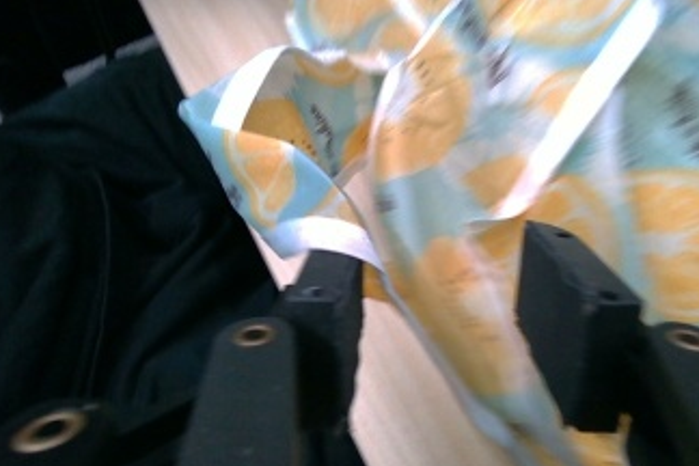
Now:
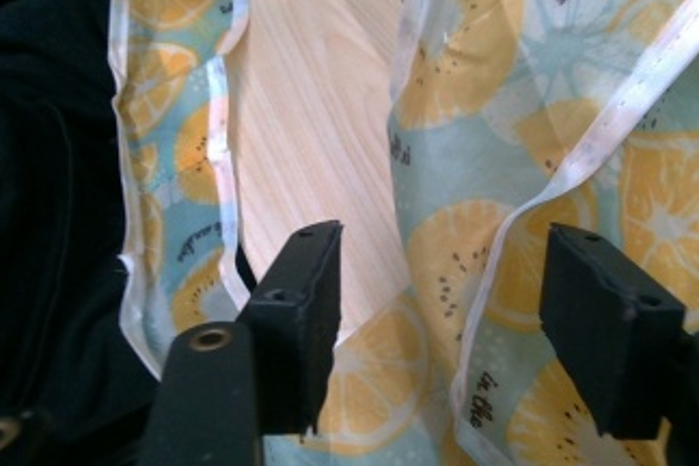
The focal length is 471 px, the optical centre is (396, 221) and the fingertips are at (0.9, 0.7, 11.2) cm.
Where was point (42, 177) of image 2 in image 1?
[89, 232]
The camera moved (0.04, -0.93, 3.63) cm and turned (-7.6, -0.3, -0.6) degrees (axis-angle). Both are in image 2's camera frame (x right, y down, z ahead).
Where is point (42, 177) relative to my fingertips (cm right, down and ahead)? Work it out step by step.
In image 1: (89, 232)
Lens distortion: small
Corrected for the turn = (89, 232) rotated by (7.6, 0.3, 0.6) degrees = (91, 166)
Shift in x = 91 - 42 = 49 px
Pixels from centre = 91 - 396 = -305 px
Depth = (focal length · move right - pixels from centre · move ahead) / shift = (471 · 0.04 - (-305) · 3.63) / 49 = (18.84 - (-1107.15)) / 49 = 1125.99 / 49 = 23.0 cm
Right of the camera ≈ -17.5 cm
Down from the camera ≈ -2.2 cm
From the fingertips = (right, down, depth) - fingertips = (-17.5, -2.2, 23.0) - (0.9, 0.7, 11.2) = (-18.4, -2.9, 11.8) cm
If I closed now, would that point be between the fingertips? no
